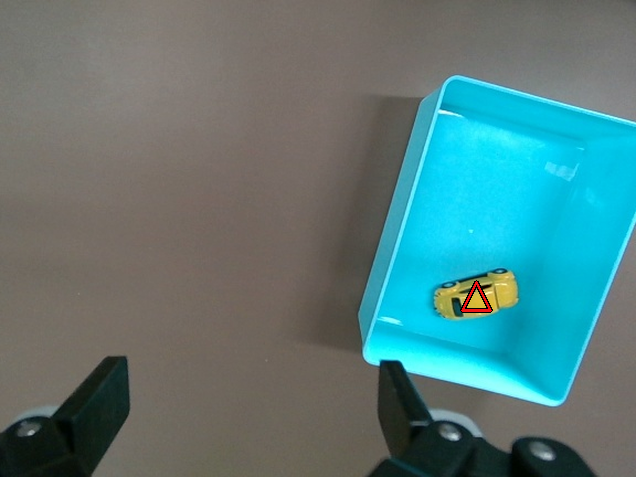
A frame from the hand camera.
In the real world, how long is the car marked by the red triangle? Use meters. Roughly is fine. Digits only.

0.10

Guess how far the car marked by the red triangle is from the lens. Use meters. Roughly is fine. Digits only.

0.53

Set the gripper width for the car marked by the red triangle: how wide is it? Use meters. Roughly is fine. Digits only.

0.05

